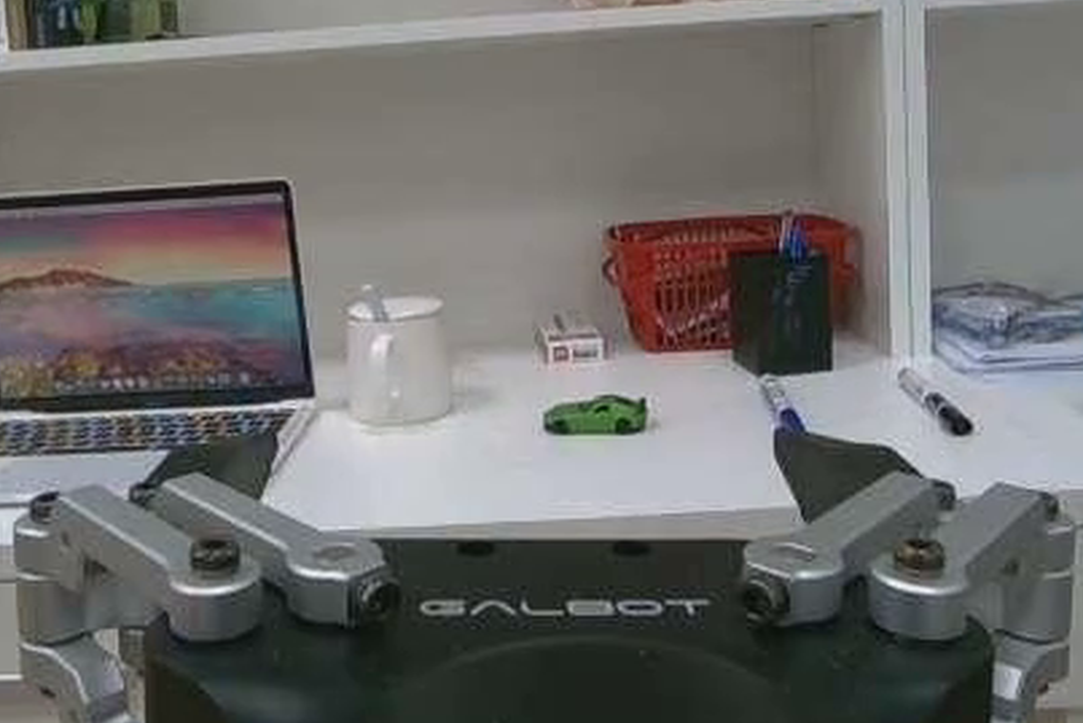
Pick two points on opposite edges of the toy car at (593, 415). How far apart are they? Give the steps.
Actual size: about 8.1 cm
Endpoints: (544, 415), (646, 415)
Size in the image = 646 - 544 = 102 px
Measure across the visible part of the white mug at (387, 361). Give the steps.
Actual size: about 8.7 cm
Endpoints: (348, 361), (450, 361)
Size in the image = 450 - 348 = 102 px
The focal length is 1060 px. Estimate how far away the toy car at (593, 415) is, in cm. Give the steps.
Distance from the camera = focal length * actual size / size in the image = 1060 * 8.1 / 102 = 84.2 cm
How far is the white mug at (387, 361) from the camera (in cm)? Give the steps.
Distance from the camera = focal length * actual size / size in the image = 1060 * 8.7 / 102 = 90.4 cm
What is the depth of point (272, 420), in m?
0.898
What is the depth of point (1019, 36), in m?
1.191
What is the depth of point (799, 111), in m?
1.210
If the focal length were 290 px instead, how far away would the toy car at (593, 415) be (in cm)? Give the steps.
Distance from the camera = focal length * actual size / size in the image = 290 * 8.1 / 102 = 23.0 cm
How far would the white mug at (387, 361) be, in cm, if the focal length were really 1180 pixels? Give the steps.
Distance from the camera = focal length * actual size / size in the image = 1180 * 8.7 / 102 = 100.6 cm
